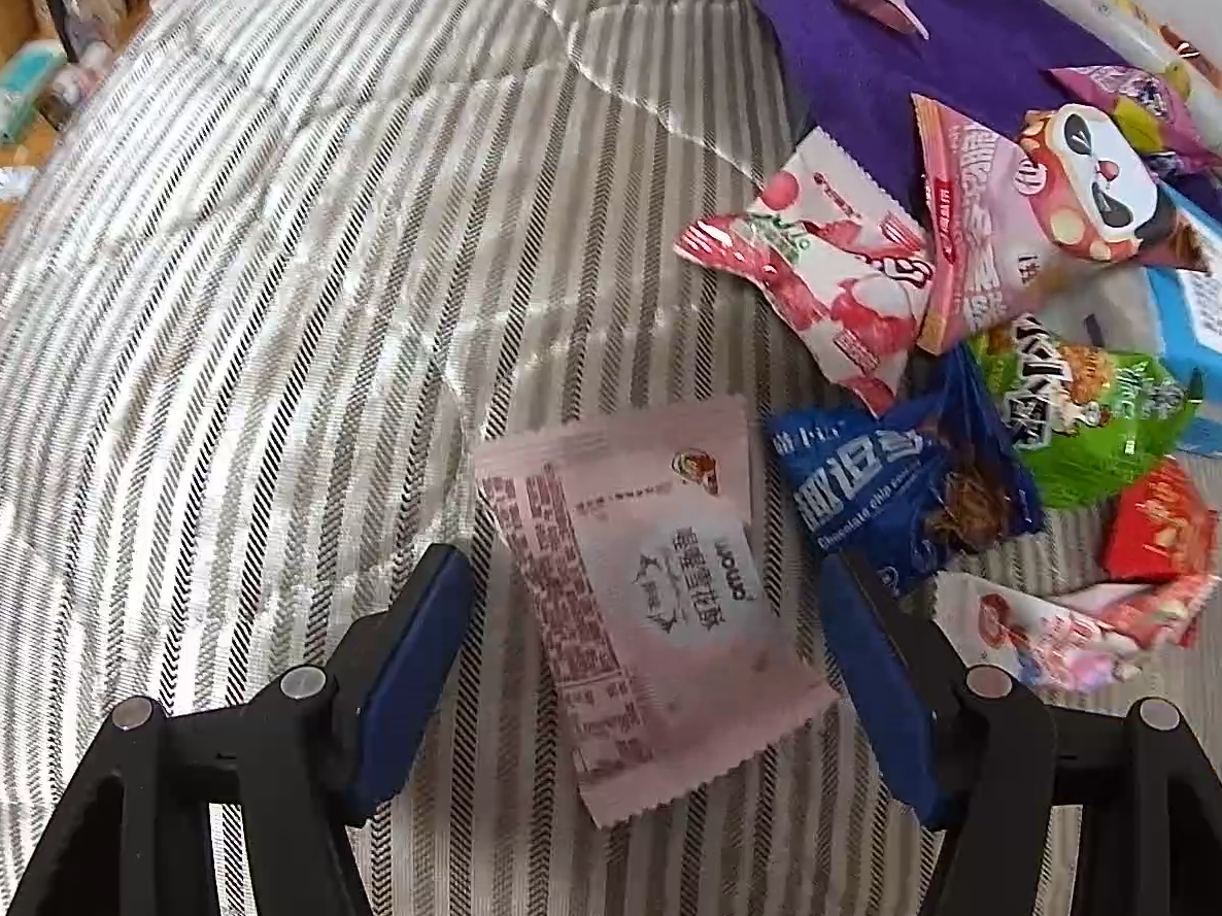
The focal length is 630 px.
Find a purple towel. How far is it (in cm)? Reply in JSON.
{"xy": [991, 46], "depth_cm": 28.9}
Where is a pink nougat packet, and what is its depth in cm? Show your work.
Position in the image: (618, 516)
Edge pixels: (541, 636), (758, 569)
Span in pixels = √((758 - 541)² + (636 - 569)²) = 227 px
Real span ≈ 4.3 cm
Distance = focal length × real span / span in pixels = 630 × 4.3 / 227 = 11.9 cm
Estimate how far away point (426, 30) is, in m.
0.184
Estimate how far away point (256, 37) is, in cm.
16.6
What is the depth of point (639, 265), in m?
0.163
